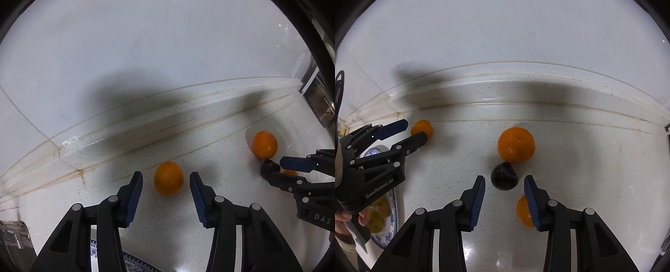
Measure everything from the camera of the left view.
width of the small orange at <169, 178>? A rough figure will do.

3 cm

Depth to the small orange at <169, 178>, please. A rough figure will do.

11 cm

